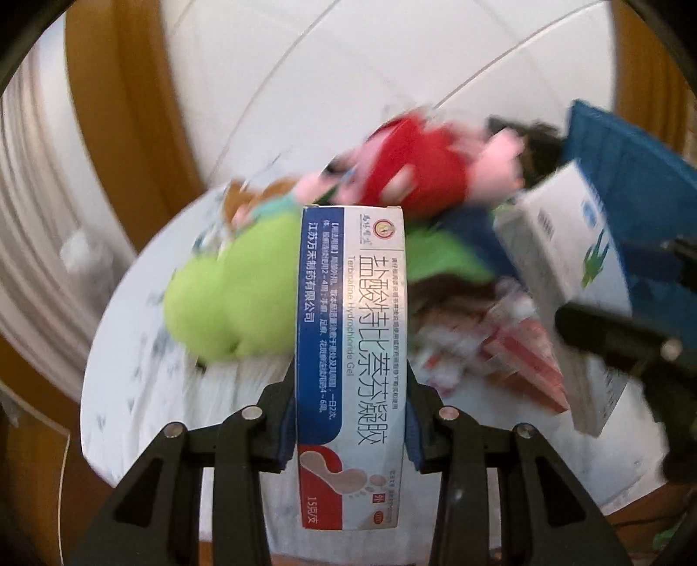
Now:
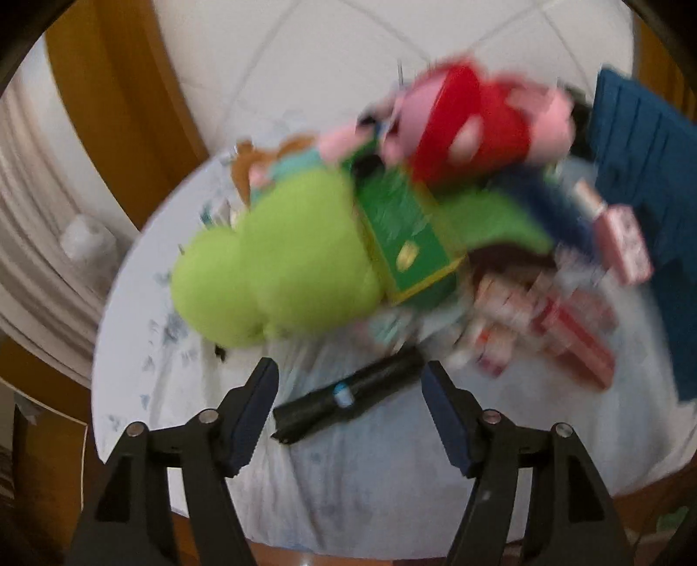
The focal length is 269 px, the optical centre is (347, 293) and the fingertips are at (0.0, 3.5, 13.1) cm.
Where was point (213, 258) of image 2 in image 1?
[200, 284]
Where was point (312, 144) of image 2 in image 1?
[291, 190]
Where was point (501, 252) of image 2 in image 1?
[444, 285]
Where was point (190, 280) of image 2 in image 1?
[179, 301]
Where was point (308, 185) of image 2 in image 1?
[280, 225]
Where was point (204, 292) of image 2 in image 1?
[191, 313]
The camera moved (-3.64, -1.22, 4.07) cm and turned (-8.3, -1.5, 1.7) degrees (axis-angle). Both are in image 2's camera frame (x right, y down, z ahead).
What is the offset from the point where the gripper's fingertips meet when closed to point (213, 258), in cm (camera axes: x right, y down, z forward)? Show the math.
In image 1: (200, 284)
Lens distortion: too large to triangulate
Depth by eye ≈ 19.6 cm
Right of the camera ≈ -10.7 cm
Down from the camera ≈ -2.8 cm
Offset = (right, down, depth) - fingertips = (-10.7, -2.8, 19.6) - (0.0, 3.5, 13.1) = (-10.7, -6.3, 6.5) cm
Between the fingers? no
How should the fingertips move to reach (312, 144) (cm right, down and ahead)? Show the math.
In image 1: (291, 190)
Lens distortion: too large to triangulate
Depth by eye ≈ 27.8 cm
Right of the camera ≈ -4.0 cm
Down from the camera ≈ -17.4 cm
Offset = (right, down, depth) - fingertips = (-4.0, -17.4, 27.8) - (0.0, 3.5, 13.1) = (-4.0, -20.9, 14.7) cm
Between the fingers? no
